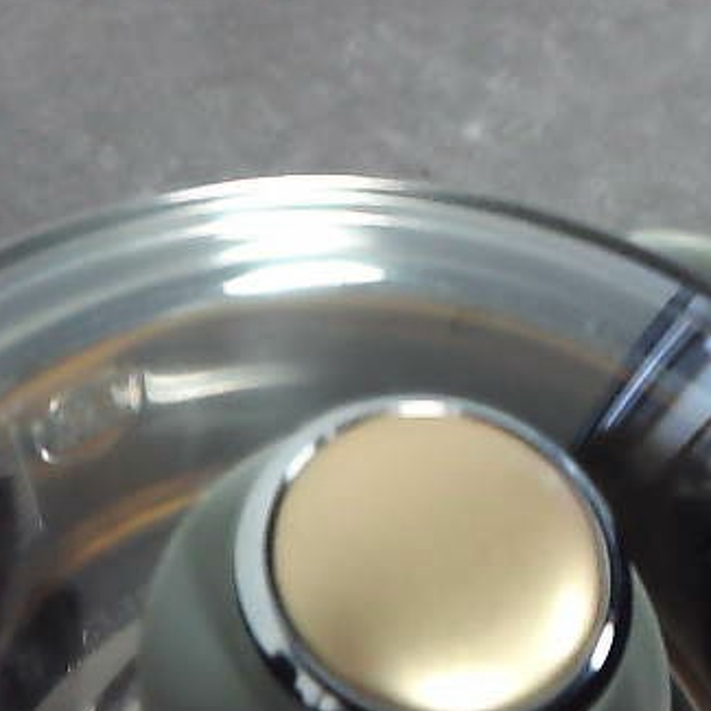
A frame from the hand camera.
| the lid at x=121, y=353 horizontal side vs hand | Left. |
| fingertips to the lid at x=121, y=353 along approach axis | 8.0 centimetres. |
